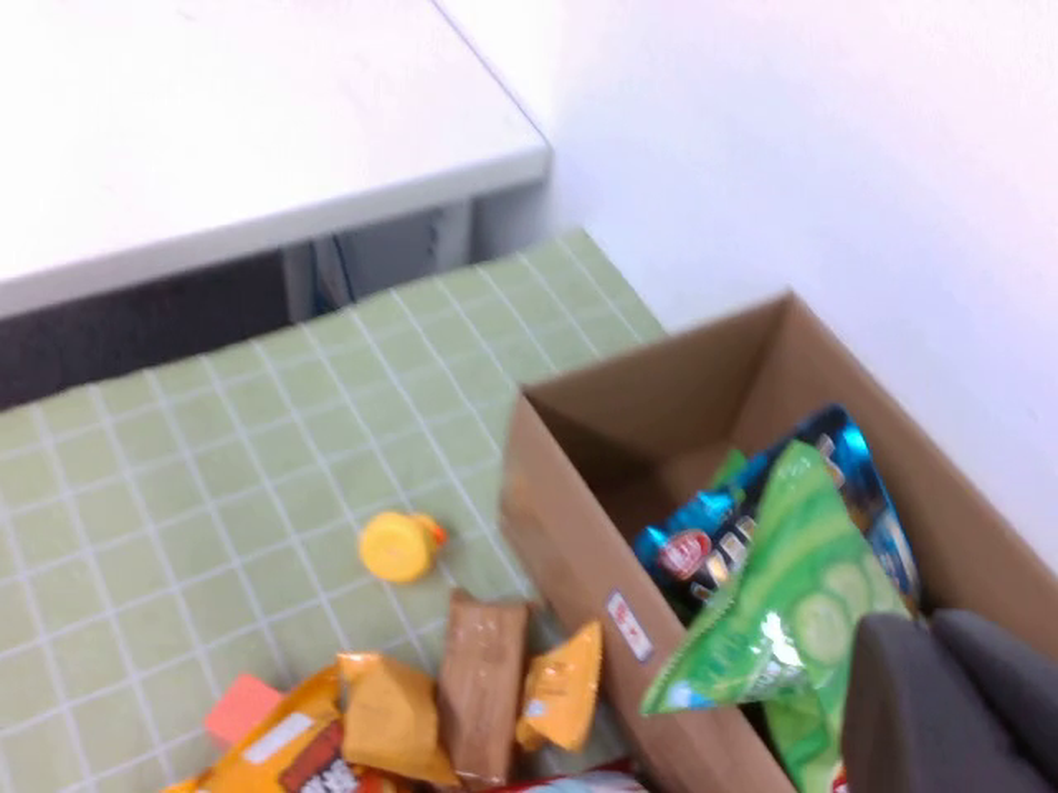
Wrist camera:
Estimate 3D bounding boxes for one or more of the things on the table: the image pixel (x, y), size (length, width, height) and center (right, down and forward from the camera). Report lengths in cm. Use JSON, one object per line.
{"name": "yellow rubber duck", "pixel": [395, 547], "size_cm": [5.3, 3.3, 3.7], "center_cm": [-8.1, 9.8, 64.3]}

